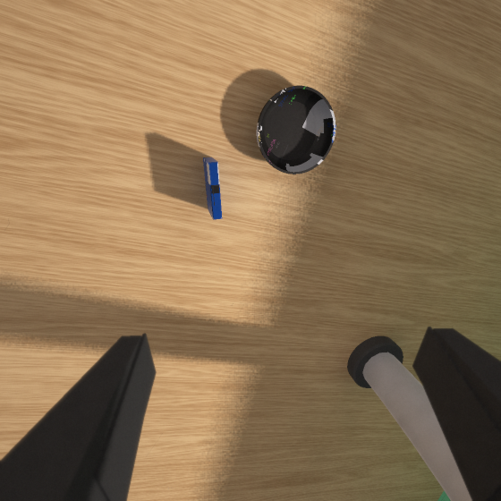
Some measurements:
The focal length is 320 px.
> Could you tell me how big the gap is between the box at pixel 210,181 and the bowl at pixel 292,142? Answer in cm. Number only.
4.8
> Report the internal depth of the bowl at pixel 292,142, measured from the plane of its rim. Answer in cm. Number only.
2.0
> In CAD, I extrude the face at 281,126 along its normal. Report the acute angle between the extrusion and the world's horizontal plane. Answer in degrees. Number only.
90
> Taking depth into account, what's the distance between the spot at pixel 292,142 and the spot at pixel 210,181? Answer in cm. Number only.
10.8
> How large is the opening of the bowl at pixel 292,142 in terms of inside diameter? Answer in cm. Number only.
8.1
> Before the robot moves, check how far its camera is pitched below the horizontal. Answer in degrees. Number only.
64
